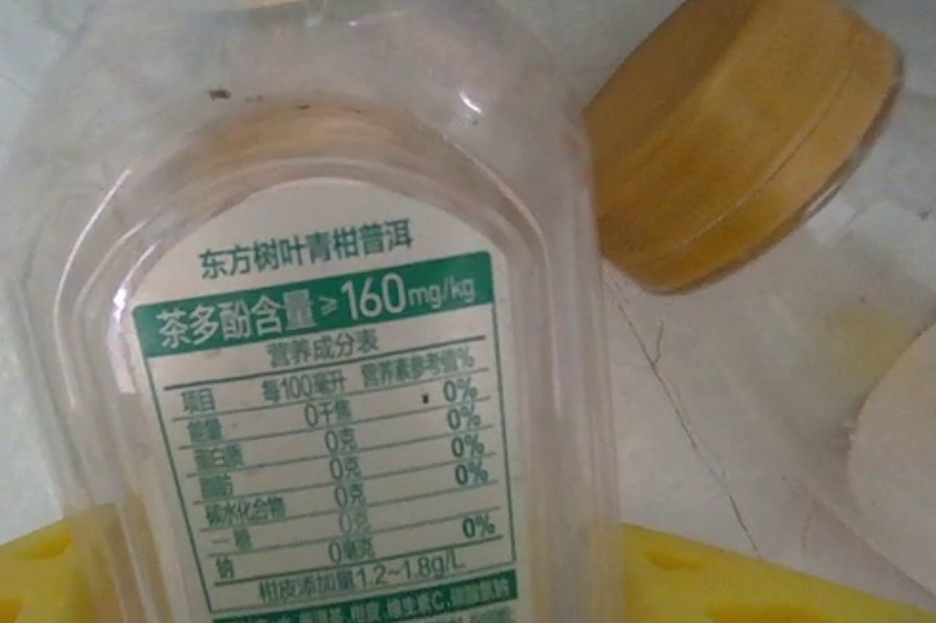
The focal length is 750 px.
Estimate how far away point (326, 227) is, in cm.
6.3
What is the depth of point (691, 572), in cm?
7.4
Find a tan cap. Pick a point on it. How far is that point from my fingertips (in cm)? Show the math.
Where the fingertips would meet: pixel (370, 559), depth ≈ 9.3 cm
Tan cap: pixel (740, 122), depth ≈ 7.8 cm
Forward = object depth - fingertip depth = 7.8 - 9.3 = -1.5 cm
Right of the fingertips ≈ 3.8 cm
Down from the fingertips ≈ -5.1 cm
Distance = √(forward² + right² + down²) = √((-1.5)² + 3.8² + (-5.1)²) = 6.5 cm
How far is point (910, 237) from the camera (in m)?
0.126
